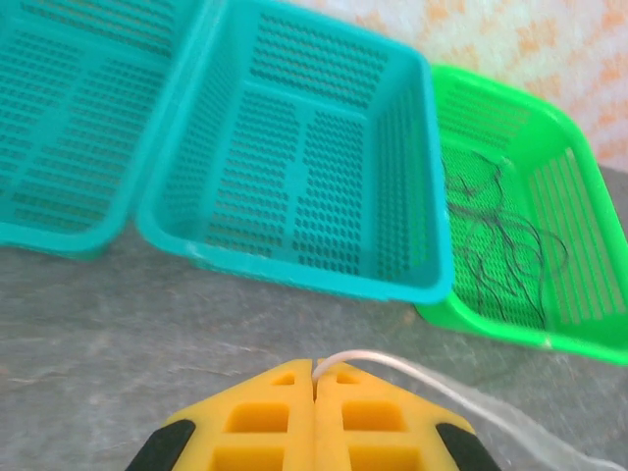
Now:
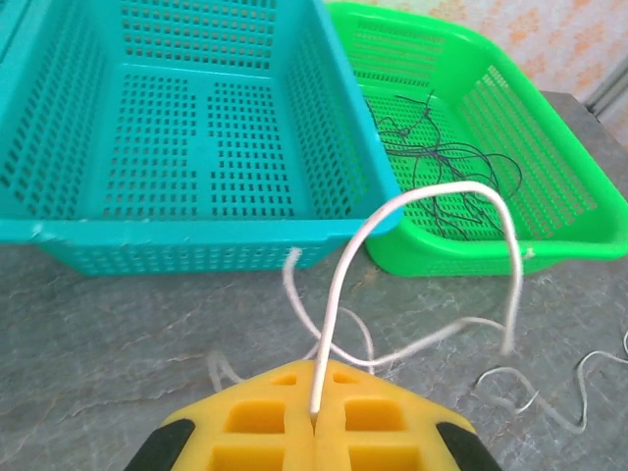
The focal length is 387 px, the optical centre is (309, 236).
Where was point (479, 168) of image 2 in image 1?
[530, 240]
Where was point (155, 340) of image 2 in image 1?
[234, 330]
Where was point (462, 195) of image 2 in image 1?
[507, 263]
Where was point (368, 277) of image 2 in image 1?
[407, 319]
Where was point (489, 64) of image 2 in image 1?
[567, 145]
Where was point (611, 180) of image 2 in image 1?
out of view
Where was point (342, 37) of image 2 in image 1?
[438, 94]
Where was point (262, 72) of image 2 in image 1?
[359, 110]
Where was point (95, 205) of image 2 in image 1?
[207, 208]
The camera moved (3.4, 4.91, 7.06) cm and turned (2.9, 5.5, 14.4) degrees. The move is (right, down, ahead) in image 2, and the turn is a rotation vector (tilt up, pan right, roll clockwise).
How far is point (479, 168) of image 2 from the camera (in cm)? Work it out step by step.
Same point in image 1: (530, 240)
Lens distortion: small
With the camera's turn undone = (530, 240) rotated by (-2.9, -5.5, -14.4) degrees = (480, 211)
Disparity in y = 211 - 168 = 43 px
Pixels from centre = 211 - 236 = -25 px
Depth = (focal length · move down - pixels from centre · move ahead) / disparity = (387 · 4.91 - (-25) · 7.06) / 43 = (1900.17 - (-176.5)) / 43 = 2076.67 / 43 = 48.3 cm
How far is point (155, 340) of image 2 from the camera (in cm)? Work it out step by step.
Same point in image 1: (234, 330)
Lens distortion: small
With the camera's turn undone = (234, 330) rotated by (-2.9, -5.5, -14.4) degrees = (223, 374)
Disparity in x = 223 - 155 = 68 px
Pixels from centre = 223 - 309 = -86 px
Depth = (focal length · move right - pixels from centre · move ahead) / disparity = (387 · 3.4 - (-86) · 7.06) / 68 = (1315.8 - (-607.16)) / 68 = 1922.96 / 68 = 28.3 cm
